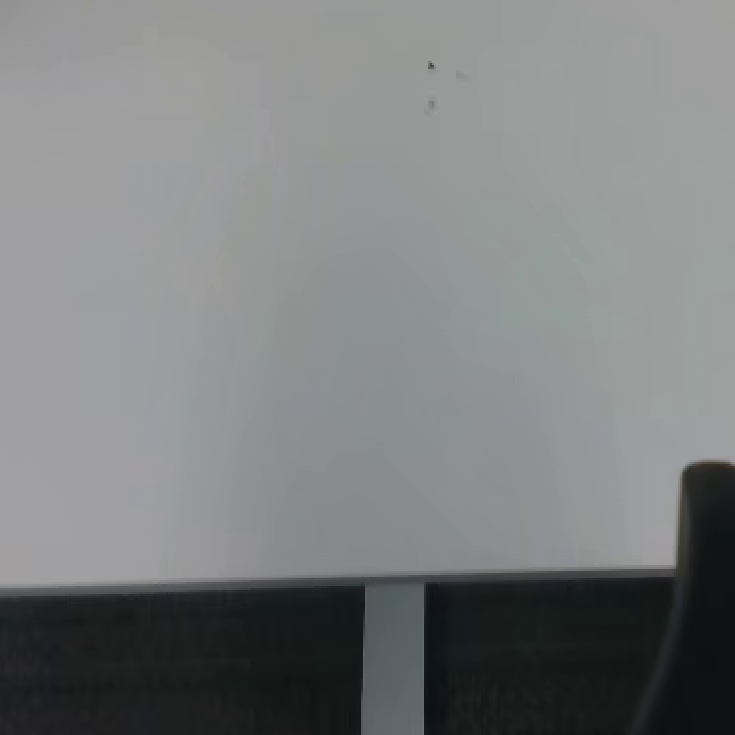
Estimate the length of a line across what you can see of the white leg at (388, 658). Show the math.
Real size ≈ 6.9 cm
Edge pixels: (363, 658), (424, 658)
Apparent size = 424 - 363 = 61 px
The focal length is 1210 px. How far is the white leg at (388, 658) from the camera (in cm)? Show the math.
Distance = focal length * real size / apparent size = 1210 * 6.9 / 61 = 136.9 cm
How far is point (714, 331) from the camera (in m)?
0.505
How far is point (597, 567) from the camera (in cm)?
46.8
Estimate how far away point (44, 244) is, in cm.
53.1
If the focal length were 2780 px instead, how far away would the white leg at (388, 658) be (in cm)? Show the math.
Distance = focal length * real size / apparent size = 2780 * 6.9 / 61 = 314.5 cm
